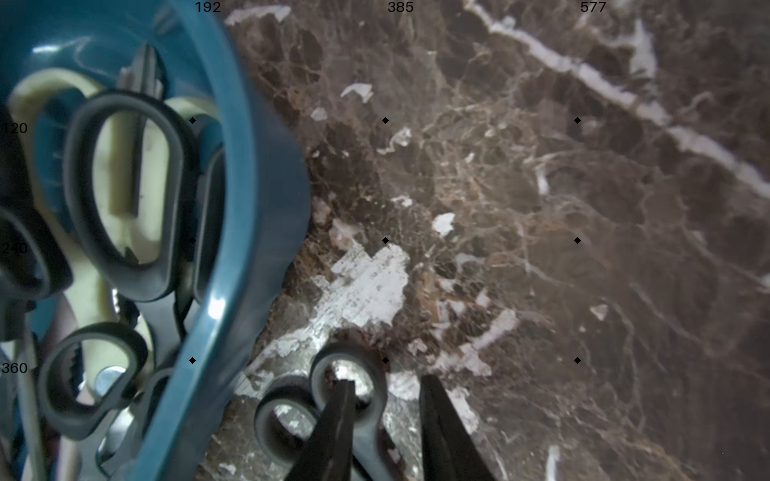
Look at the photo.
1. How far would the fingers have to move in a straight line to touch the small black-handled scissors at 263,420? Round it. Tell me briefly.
The distance separating the small black-handled scissors at 263,420 from the fingertips is 0.07 m.
